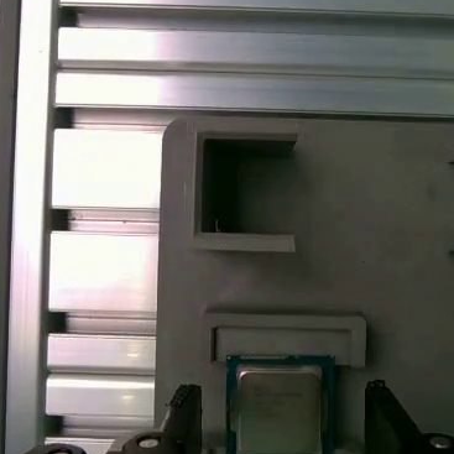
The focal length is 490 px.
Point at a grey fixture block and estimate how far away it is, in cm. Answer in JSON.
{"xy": [246, 334], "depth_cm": 17.3}
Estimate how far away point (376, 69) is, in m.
0.193
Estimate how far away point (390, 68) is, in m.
0.193
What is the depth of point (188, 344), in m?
0.181
